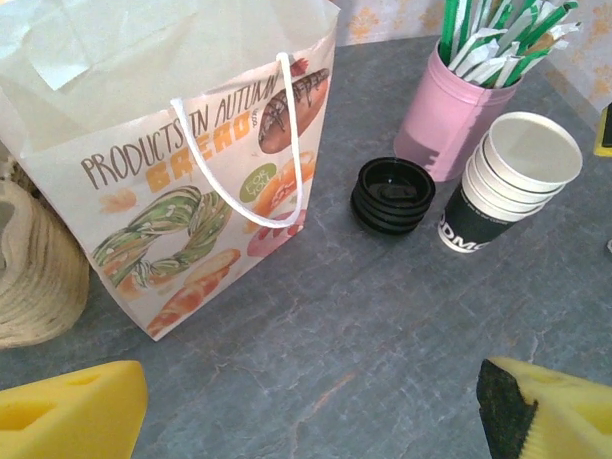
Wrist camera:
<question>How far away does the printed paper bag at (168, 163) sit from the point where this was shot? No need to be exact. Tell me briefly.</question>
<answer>The depth is 22 cm.</answer>
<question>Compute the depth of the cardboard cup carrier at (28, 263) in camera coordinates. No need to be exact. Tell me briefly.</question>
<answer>The camera is 27 cm from the cardboard cup carrier at (28, 263).</answer>
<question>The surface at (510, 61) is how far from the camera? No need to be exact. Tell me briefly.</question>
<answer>Looks like 38 cm.</answer>
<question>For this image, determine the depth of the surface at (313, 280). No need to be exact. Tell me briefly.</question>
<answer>Looks like 45 cm.</answer>
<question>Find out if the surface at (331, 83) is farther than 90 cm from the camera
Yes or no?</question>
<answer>No.</answer>
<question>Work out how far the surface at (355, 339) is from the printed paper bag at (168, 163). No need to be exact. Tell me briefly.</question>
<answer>About 28 cm, straight-line.</answer>
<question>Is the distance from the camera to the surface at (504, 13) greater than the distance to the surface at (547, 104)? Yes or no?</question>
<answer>No.</answer>
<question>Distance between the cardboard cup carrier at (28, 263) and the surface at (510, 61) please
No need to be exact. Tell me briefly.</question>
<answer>Somewhere around 45 cm.</answer>
